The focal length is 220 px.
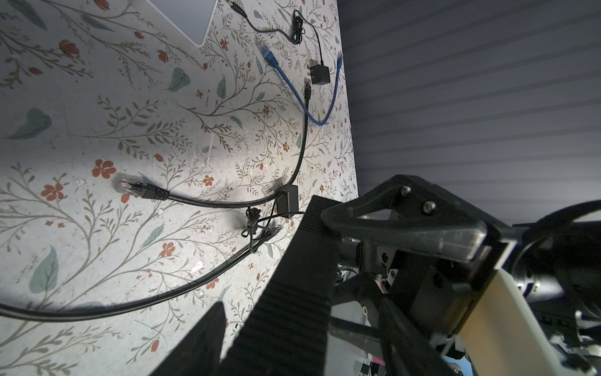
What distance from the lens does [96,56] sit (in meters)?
0.20

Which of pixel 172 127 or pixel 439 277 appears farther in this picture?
pixel 172 127

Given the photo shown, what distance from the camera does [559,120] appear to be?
53.2 centimetres

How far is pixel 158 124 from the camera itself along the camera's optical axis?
0.777ft

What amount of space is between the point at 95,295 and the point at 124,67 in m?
0.20

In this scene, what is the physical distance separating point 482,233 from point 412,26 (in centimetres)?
73.9

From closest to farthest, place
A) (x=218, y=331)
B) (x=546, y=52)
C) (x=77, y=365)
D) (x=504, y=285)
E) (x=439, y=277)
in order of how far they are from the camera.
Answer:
(x=218, y=331)
(x=504, y=285)
(x=439, y=277)
(x=77, y=365)
(x=546, y=52)

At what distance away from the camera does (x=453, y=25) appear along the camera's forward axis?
588mm

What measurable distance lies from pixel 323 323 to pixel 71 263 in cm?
22.6

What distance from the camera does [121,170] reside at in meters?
0.21

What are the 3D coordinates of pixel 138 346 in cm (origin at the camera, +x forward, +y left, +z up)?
(21.9, 16.1, -14.7)

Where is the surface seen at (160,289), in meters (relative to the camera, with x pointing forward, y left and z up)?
(0.236, 0.151, -0.102)

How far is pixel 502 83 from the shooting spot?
0.57 metres

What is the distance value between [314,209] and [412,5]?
2.513 ft

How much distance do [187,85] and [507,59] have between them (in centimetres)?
74.4

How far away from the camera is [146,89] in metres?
0.23

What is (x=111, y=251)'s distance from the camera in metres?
0.20

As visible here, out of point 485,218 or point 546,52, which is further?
point 546,52

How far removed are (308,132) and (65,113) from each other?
388 mm

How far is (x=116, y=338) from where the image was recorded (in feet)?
0.67

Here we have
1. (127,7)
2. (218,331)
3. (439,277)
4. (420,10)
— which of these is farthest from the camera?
(420,10)

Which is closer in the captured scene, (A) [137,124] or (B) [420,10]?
(A) [137,124]

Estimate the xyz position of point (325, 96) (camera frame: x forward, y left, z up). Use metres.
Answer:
(0.573, -0.065, 0.224)
